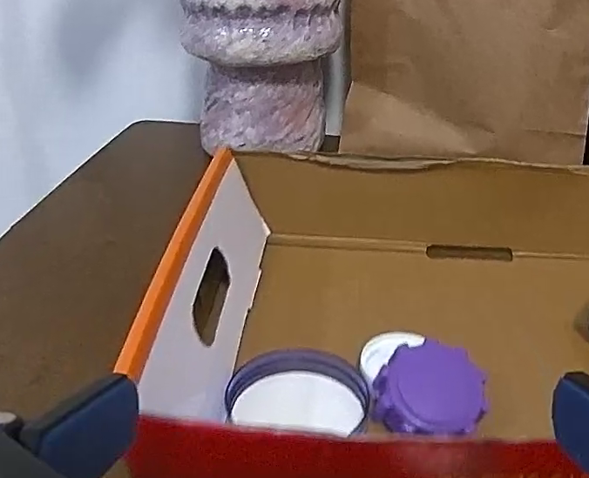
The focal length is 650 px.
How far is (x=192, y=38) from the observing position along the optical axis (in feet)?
1.611

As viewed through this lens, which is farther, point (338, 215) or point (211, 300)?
point (338, 215)

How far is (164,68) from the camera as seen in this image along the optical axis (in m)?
0.646

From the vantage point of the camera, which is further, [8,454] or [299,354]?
[299,354]

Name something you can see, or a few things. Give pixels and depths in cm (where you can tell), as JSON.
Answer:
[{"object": "purple-rimmed lid", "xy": [296, 402], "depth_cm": 30.3}, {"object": "brown paper bag", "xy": [470, 4], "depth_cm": 47.4}, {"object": "purple scalloped lid", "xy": [436, 396], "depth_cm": 27.7}, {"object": "small white cap", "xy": [388, 350]}]

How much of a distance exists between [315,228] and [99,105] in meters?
0.369

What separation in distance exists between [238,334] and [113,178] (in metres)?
0.247

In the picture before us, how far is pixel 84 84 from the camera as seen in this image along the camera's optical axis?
26.72 inches

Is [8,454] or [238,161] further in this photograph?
[238,161]

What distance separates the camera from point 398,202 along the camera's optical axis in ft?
1.371

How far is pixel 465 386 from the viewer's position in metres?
0.283

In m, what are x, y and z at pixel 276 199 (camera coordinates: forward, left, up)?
(0.426, 0.012, 0.026)

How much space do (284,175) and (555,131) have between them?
0.766 feet

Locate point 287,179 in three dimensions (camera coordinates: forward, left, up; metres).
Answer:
(0.417, 0.004, 0.038)

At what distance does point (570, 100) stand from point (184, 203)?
31.5 centimetres

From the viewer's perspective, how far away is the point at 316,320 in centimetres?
37.2

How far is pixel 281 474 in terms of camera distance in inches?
8.80

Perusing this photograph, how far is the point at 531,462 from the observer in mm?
210
